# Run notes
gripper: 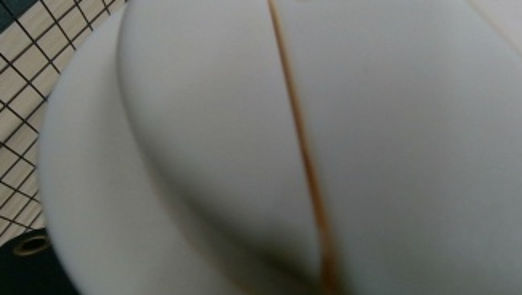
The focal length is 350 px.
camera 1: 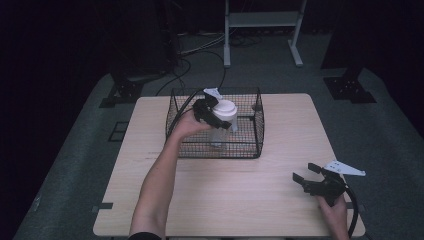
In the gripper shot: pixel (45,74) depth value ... 11.2 in
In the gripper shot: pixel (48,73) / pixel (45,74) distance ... 0.1 in
